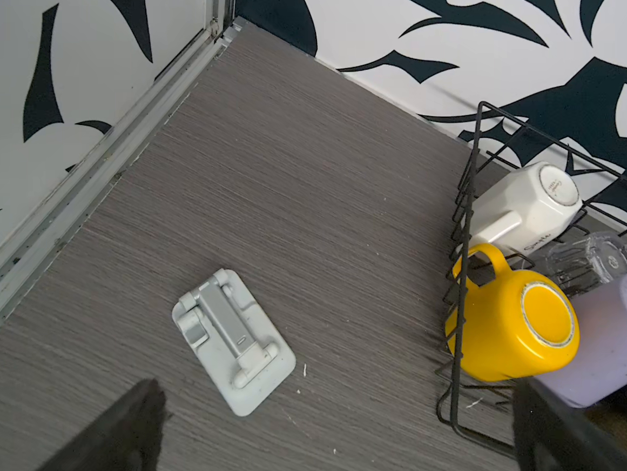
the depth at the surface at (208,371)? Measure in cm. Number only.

32.9

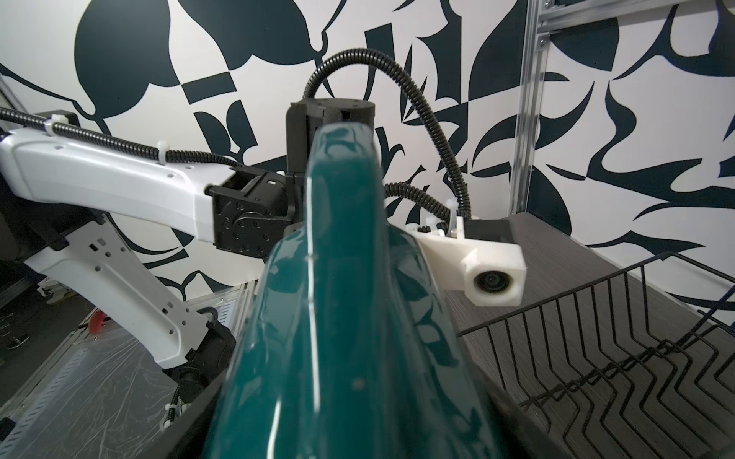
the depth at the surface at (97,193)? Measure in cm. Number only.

23.2

